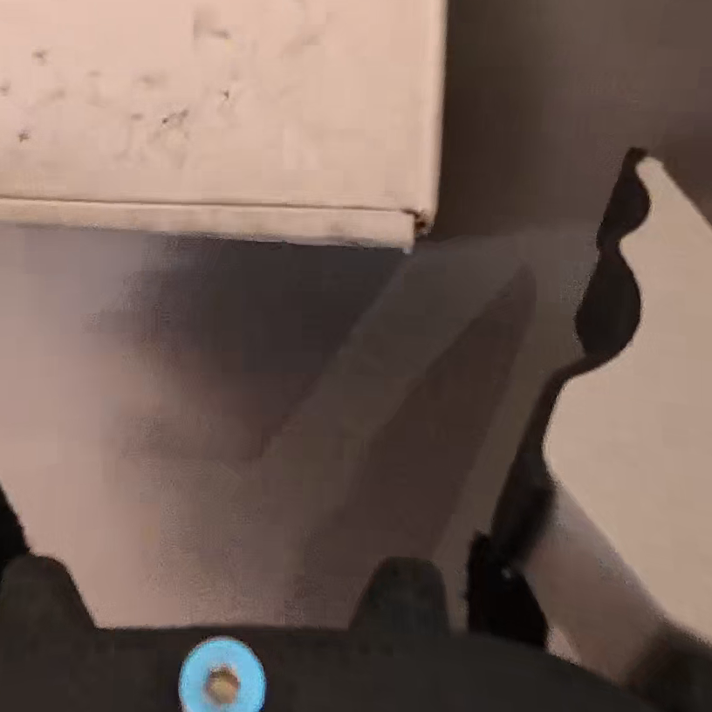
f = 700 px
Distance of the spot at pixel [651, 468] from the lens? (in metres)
roughly 0.078 metres
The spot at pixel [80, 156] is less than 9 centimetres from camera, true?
no
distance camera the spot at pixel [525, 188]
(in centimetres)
roughly 16.8 centimetres
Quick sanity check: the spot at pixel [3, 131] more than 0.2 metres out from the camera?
no
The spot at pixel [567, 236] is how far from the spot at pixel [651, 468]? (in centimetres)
roughly 10.1 centimetres
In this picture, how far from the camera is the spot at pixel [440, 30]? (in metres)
roughly 0.113 metres
